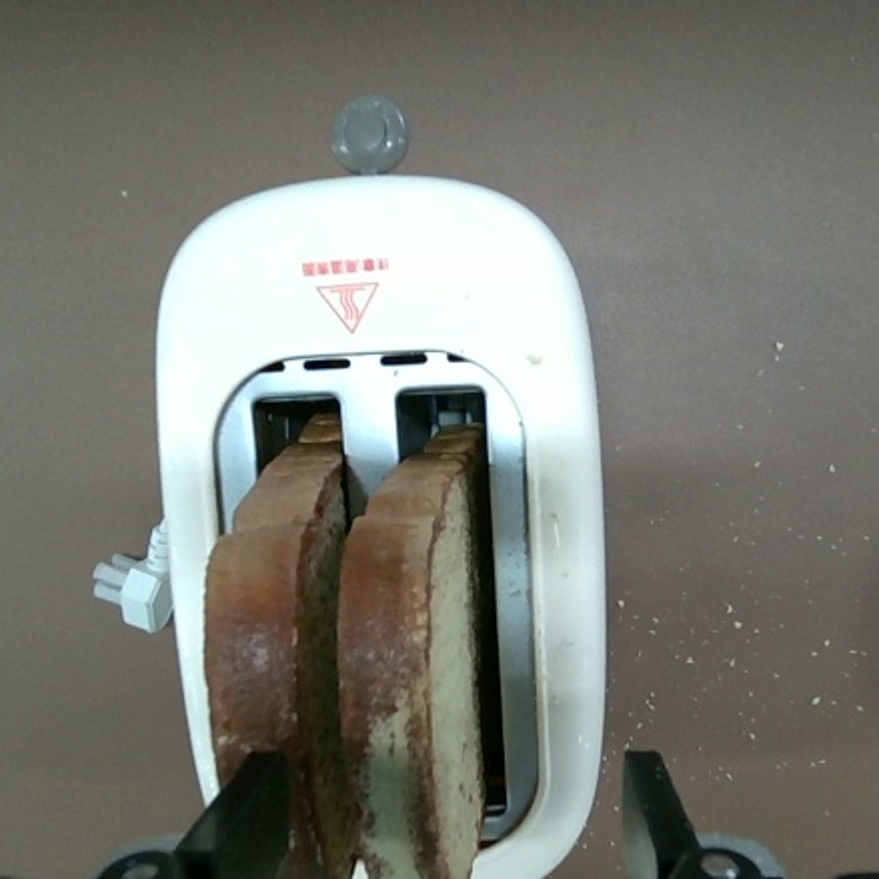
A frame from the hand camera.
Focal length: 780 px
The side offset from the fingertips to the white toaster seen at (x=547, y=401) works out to 2.2cm to the right.
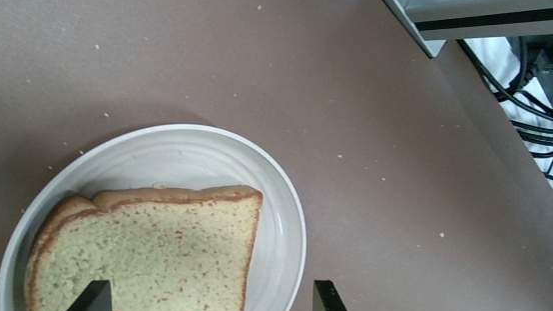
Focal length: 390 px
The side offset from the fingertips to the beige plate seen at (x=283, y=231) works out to 4.6cm to the right.
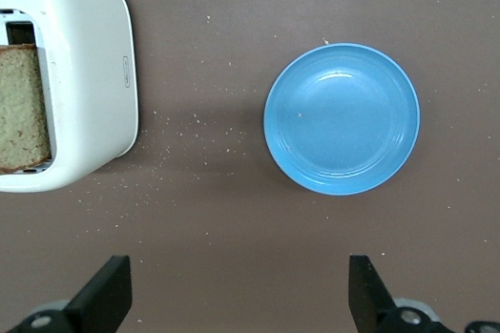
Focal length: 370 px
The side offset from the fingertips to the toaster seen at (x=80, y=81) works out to 16.2cm to the left.
